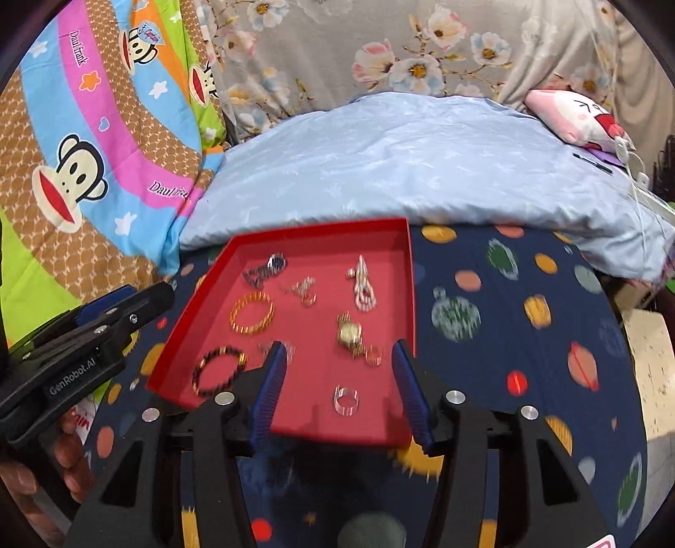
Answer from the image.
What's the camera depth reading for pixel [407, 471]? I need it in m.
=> 0.152 meters.
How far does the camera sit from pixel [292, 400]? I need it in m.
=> 0.215 meters.
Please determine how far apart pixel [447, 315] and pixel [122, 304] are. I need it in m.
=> 0.265 meters.
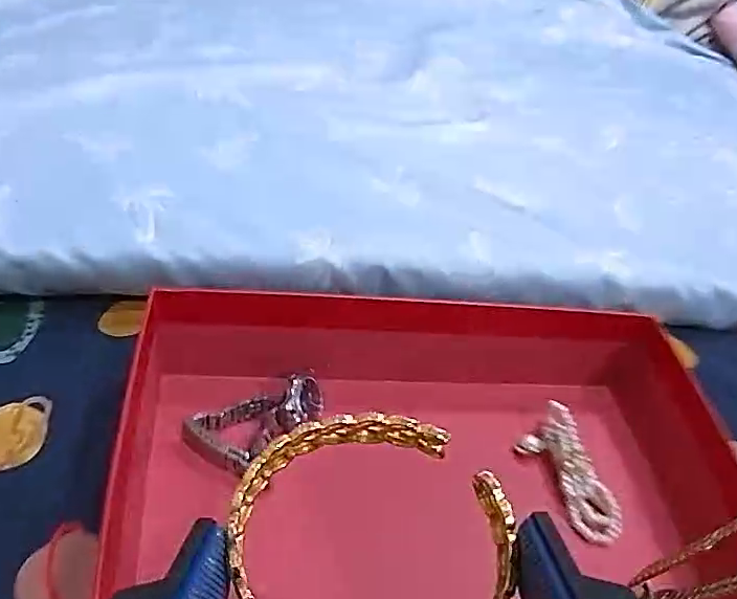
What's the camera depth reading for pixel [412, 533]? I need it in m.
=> 0.240 meters.
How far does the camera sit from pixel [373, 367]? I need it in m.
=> 0.294 meters.
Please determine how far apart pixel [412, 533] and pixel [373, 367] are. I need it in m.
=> 0.082 meters.
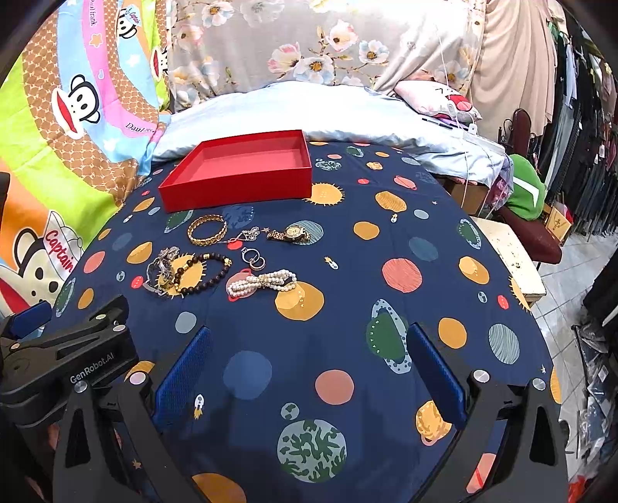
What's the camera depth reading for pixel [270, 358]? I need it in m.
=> 0.188 meters.
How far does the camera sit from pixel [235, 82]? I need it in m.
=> 1.000 meters.
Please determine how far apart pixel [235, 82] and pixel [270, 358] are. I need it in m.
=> 1.380 meters.
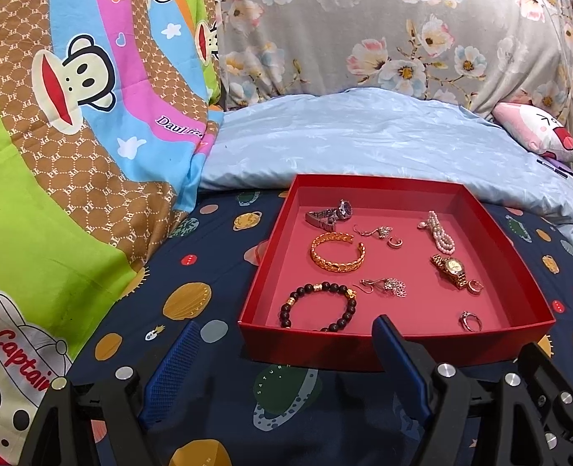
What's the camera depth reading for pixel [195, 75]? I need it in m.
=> 0.612 meters.
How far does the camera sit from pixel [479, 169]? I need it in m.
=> 0.388 meters.
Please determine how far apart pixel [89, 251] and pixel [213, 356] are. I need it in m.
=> 0.185 meters.
